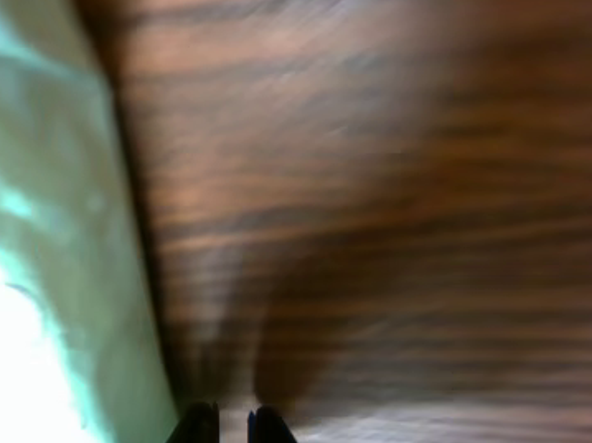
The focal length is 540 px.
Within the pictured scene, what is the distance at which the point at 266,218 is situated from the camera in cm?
7.8

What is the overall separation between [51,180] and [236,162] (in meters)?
0.026

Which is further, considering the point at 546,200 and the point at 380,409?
the point at 380,409

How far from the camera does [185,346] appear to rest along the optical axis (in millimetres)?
94

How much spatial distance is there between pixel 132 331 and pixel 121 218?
0.020 m

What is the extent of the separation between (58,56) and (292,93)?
31 millimetres

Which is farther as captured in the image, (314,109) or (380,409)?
(380,409)

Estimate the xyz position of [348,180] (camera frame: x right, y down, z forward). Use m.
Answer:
(0.007, -0.005, 0.073)

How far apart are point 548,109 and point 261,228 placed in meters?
0.039

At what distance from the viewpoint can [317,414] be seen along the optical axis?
0.309 feet

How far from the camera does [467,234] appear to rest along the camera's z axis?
0.239 feet

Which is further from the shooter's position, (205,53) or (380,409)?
(380,409)

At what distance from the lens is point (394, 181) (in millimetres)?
72

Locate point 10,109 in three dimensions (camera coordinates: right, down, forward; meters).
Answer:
(-0.037, -0.015, 0.067)

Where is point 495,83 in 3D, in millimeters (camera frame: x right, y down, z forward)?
(22, -16, 64)

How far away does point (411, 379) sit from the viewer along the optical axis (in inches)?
3.39

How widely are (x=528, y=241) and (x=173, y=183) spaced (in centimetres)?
4.9

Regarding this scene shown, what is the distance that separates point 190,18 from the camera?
67 mm

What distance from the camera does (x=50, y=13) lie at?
2.62 inches

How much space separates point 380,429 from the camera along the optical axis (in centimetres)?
9.2
